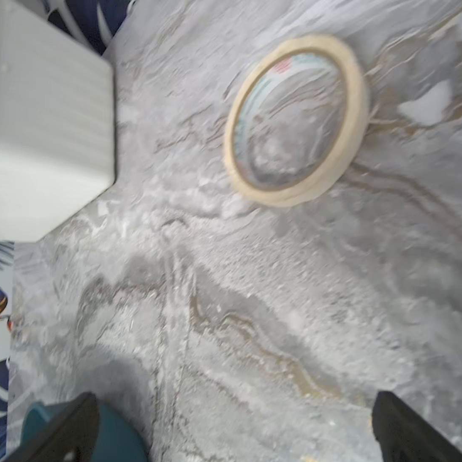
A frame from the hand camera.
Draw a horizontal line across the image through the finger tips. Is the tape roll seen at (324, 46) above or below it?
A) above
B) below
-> A
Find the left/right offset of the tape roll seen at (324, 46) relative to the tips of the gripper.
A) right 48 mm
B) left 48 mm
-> A
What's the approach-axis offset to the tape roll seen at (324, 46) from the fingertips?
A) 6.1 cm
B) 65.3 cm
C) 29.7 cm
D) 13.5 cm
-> D
